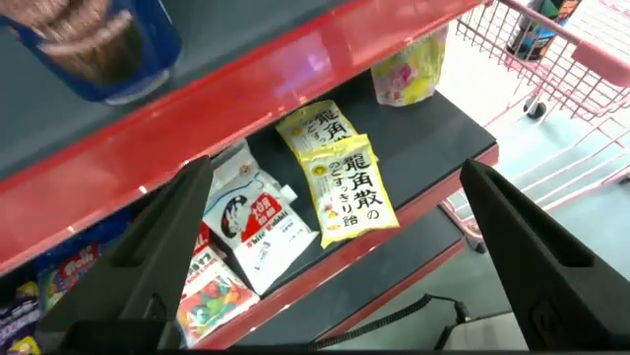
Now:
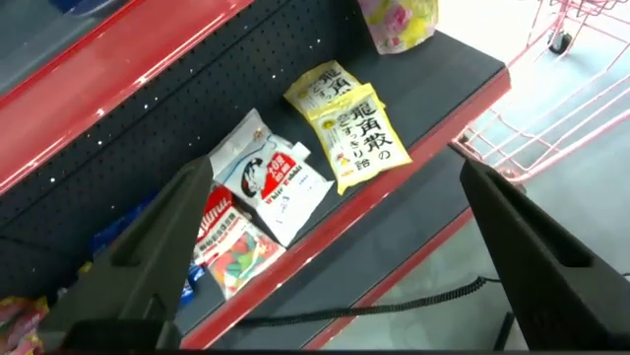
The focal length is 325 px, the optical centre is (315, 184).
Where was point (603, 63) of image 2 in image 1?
[571, 139]
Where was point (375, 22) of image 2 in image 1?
[380, 74]
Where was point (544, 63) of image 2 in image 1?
[521, 128]
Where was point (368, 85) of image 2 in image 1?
[364, 136]
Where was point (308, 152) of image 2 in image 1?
[295, 196]
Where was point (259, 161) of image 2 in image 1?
[243, 199]
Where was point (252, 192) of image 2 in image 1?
[232, 233]
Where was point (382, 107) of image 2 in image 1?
[376, 162]
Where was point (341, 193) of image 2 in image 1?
[324, 247]
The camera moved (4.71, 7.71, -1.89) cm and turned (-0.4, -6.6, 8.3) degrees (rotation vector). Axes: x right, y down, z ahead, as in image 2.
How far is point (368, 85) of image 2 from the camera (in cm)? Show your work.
Match in image 1: (364, 136)
Lens distortion: small
Corrected for the turn = (364, 136) rotated by (0.4, 6.6, -8.3) degrees = (395, 123)
Parallax in y = 123 - 85 = 38 px
Pixels from centre = 123 - 184 = -61 px
Depth = (focal length * move down - pixels from centre * move ahead) / parallax = (325 * 7.71 - (-61) * (-1.89)) / 38 = (2505.75 - 115.29) / 38 = 2390.46 / 38 = 62.9 cm
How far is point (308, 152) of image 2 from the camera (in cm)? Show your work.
Match in image 1: (295, 196)
Lens distortion: small
Corrected for the turn = (295, 196) rotated by (0.4, 6.6, -8.3) degrees = (334, 194)
Parallax in y = 194 - 152 = 42 px
Pixels from centre = 194 - 184 = 10 px
Depth = (focal length * move down - pixels from centre * move ahead) / parallax = (325 * 7.71 - 10 * (-1.89)) / 42 = (2505.75 - (-18.9)) / 42 = 2524.65 / 42 = 60.1 cm
